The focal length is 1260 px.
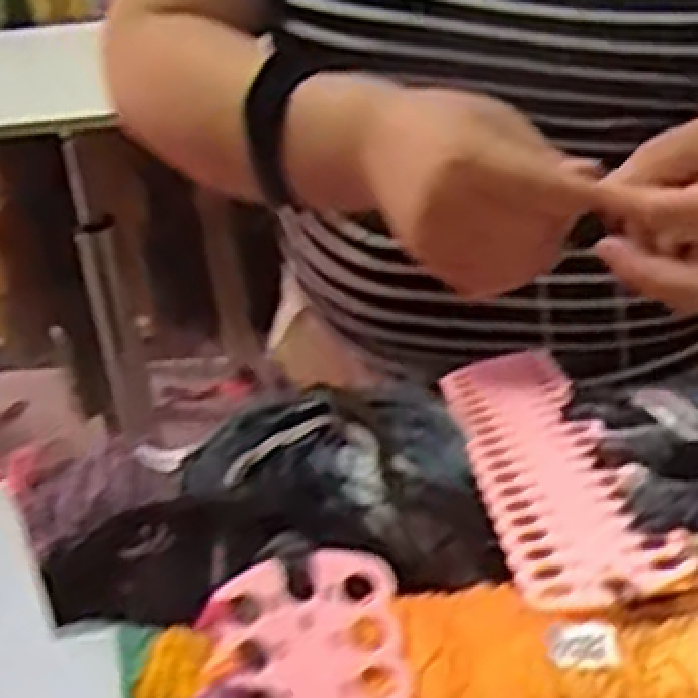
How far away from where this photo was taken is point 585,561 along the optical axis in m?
0.436

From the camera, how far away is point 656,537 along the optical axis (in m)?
0.433

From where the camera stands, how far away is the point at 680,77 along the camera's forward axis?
2.431 ft

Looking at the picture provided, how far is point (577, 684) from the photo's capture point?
389 mm

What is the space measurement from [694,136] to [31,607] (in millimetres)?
365

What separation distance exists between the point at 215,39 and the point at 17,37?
89.1cm

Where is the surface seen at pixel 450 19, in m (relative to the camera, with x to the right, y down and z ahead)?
(0.060, -0.197, 0.746)

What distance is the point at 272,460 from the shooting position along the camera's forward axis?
0.577 m

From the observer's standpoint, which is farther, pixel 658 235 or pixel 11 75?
pixel 11 75

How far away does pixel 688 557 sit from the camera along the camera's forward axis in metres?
0.425

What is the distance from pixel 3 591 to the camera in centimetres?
41.1

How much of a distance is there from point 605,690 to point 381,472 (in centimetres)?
21.1

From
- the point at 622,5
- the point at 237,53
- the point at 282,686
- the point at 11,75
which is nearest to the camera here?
the point at 282,686

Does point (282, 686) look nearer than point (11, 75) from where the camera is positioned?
Yes

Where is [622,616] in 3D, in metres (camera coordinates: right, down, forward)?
(0.086, 0.084, 0.406)

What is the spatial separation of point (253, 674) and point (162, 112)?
0.571 m

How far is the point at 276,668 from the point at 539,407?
23.7 cm

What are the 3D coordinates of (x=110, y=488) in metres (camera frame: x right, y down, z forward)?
(-0.110, 0.064, 0.582)

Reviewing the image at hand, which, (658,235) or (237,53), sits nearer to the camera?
(658,235)

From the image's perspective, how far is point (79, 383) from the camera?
2091 millimetres

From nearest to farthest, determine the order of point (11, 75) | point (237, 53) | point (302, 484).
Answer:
point (302, 484) → point (237, 53) → point (11, 75)

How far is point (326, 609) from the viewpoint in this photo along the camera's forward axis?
409mm

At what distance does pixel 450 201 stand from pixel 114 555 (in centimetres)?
22.8
